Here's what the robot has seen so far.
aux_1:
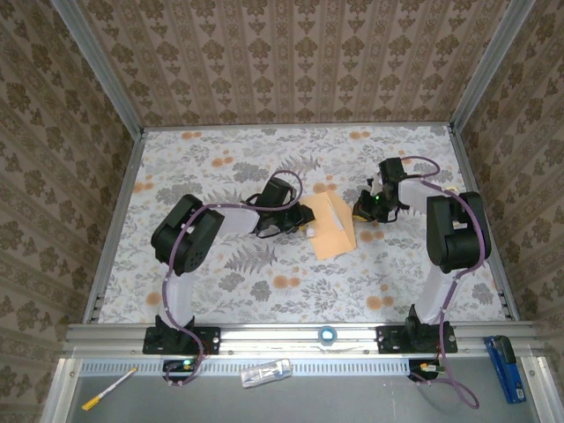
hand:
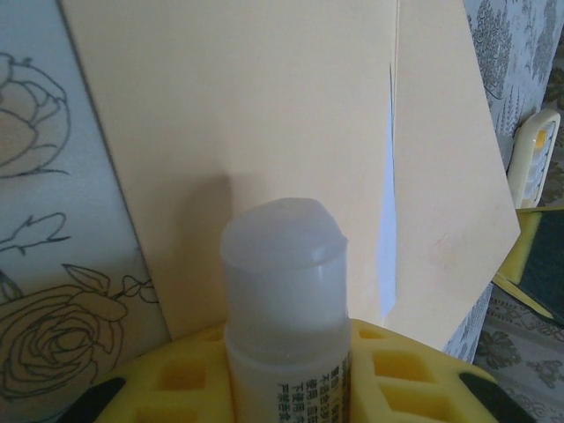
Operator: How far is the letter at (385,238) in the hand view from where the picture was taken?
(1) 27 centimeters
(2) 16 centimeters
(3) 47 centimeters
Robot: (2)
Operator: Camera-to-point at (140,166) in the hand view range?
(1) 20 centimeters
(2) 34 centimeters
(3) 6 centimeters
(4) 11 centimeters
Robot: (3)
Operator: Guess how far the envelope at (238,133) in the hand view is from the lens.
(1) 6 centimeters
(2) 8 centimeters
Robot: (2)
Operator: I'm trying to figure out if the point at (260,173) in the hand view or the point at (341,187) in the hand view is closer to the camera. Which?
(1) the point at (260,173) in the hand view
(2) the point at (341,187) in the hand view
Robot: (1)
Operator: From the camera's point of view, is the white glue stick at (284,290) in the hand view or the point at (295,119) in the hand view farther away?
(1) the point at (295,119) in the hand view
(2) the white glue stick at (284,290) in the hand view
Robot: (1)
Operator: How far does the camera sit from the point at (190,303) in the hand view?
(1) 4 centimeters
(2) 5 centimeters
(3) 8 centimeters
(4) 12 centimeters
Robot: (3)
